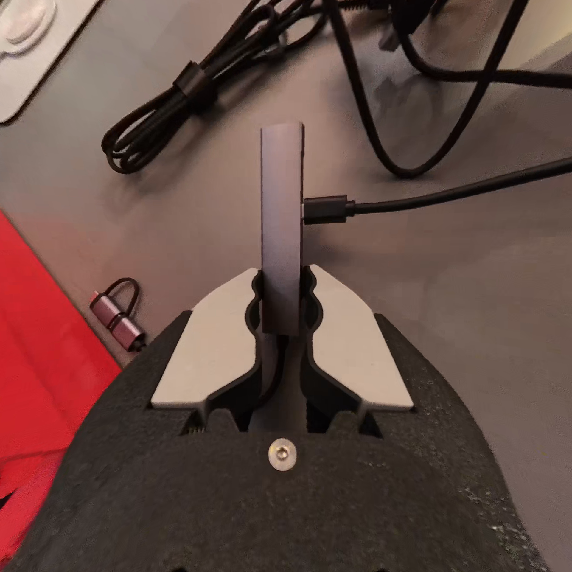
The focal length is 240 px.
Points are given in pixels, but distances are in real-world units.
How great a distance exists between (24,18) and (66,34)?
0.070 metres

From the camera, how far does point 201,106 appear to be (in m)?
0.183

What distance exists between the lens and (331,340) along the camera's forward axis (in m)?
0.082

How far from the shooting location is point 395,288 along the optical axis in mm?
133

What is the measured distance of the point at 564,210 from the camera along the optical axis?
4.69 inches

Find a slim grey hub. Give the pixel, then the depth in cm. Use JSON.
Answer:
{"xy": [281, 216], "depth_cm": 12.2}

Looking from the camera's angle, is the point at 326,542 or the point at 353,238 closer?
the point at 326,542

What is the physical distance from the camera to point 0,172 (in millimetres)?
253

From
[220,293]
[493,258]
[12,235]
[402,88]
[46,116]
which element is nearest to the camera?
[220,293]

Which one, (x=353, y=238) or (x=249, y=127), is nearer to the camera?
(x=353, y=238)

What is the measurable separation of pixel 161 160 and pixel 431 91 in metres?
0.199

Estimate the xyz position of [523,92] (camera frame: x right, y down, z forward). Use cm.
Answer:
(13.2, -10.8, 13.4)

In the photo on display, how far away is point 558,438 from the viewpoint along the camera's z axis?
0.105 m

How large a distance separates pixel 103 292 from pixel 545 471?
0.898 feet

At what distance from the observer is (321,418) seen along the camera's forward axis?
13.1 centimetres

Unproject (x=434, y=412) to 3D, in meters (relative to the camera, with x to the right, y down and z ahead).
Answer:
(0.038, 0.032, 0.062)

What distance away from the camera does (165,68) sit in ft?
0.706

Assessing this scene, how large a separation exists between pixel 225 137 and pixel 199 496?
0.209 metres
